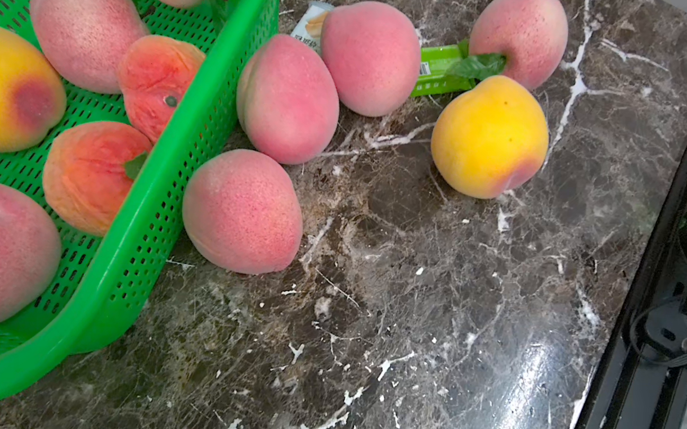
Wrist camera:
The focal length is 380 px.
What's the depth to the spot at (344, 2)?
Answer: 0.405 m
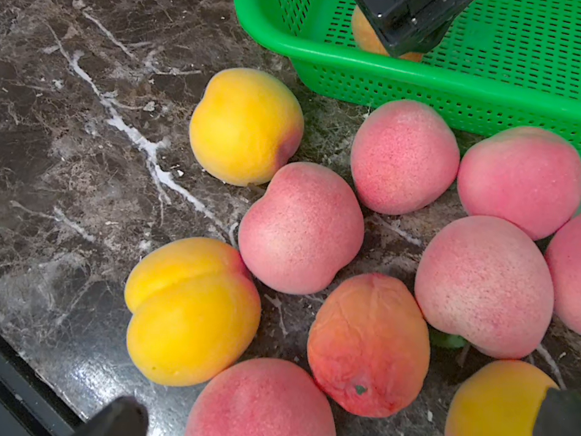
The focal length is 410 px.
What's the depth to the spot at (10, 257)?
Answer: 0.355 m
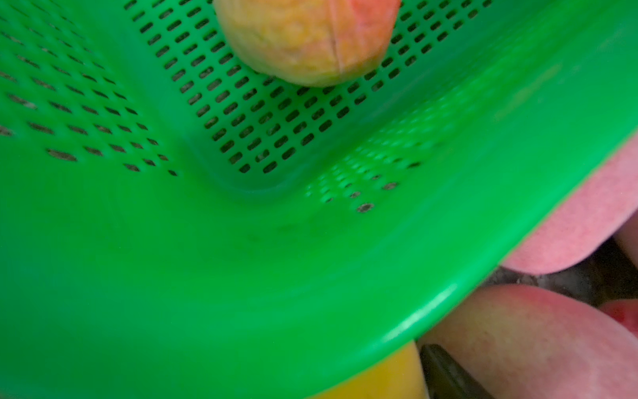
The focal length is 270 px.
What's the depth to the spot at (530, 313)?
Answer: 0.094 m
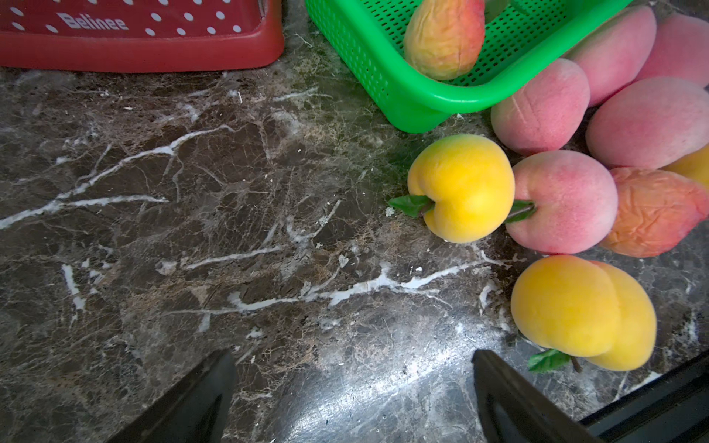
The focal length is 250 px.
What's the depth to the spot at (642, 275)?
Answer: 0.255 m
